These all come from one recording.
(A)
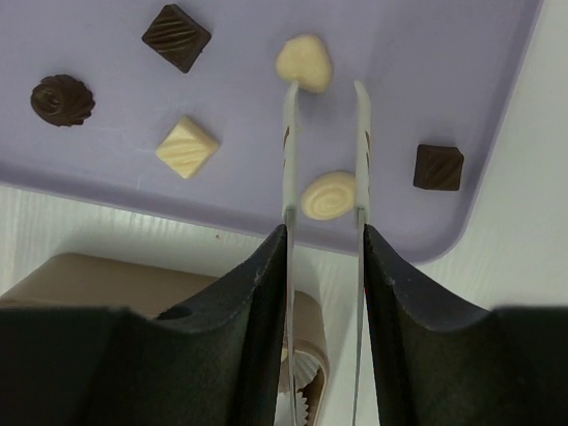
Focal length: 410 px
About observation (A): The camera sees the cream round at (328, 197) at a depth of 0.244 m.
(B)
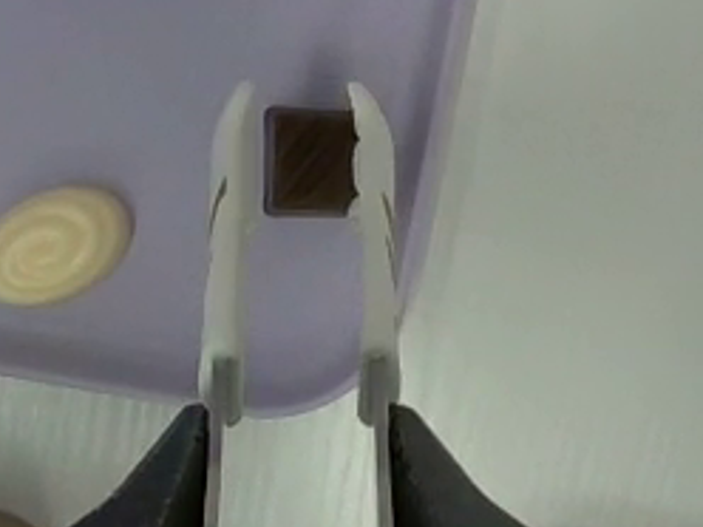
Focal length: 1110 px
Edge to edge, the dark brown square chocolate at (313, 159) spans 0.021 m.
